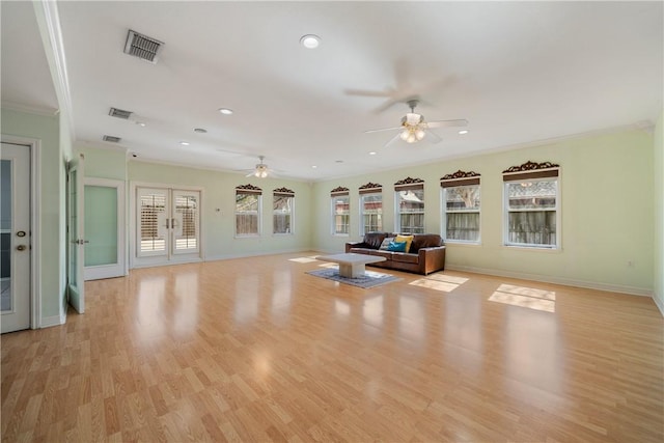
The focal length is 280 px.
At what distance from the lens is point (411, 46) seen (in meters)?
2.40

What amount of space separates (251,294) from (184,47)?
3.43m

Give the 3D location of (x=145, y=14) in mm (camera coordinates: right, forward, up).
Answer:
(-1359, 2049, 1515)

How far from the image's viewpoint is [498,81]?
3.02 metres

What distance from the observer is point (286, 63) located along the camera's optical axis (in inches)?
105

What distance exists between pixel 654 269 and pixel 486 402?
15.3 feet

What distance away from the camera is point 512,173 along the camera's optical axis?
18.9 ft

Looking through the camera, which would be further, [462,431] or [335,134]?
[335,134]

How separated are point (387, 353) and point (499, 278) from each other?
4254mm

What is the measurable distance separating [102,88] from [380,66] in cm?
313

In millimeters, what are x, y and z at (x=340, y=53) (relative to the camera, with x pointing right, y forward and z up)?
(79, 2506, 1500)

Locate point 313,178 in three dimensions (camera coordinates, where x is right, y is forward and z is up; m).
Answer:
(-0.66, 10.18, 1.54)

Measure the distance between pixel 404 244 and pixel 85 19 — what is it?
629cm

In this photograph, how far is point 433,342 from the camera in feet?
9.18

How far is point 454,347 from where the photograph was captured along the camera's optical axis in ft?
8.87

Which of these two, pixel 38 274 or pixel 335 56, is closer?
pixel 335 56

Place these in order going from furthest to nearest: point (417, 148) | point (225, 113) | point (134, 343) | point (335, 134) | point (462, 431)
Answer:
point (417, 148), point (335, 134), point (225, 113), point (134, 343), point (462, 431)

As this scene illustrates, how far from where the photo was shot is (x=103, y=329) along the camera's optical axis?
10.2 feet

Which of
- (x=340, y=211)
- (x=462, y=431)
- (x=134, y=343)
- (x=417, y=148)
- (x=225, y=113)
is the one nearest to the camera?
(x=462, y=431)

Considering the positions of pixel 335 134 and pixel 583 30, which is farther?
pixel 335 134

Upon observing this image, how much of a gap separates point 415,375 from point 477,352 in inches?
30.8

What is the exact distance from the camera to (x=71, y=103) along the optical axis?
364cm

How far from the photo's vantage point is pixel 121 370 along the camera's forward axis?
227cm
